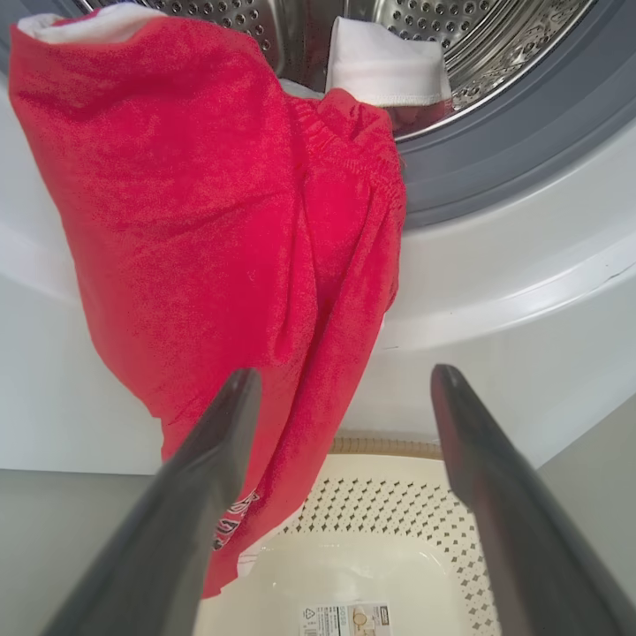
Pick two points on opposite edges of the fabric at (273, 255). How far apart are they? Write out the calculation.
Actual span ≈ 14.6 cm
Edges: (87, 319), (405, 211)
Apparent span = √((405 − 87)² + (319 − 211)²) = 336 px
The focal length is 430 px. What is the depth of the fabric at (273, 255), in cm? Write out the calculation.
Depth = focal length × actual span / apparent span = 430 × 14.6 / 336 = 18.7 cm
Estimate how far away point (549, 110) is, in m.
0.216
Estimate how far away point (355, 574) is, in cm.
39.9
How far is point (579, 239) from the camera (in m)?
0.240
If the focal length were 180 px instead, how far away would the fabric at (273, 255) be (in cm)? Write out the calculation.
Depth = focal length × actual span / apparent span = 180 × 14.6 / 336 = 7.8 cm
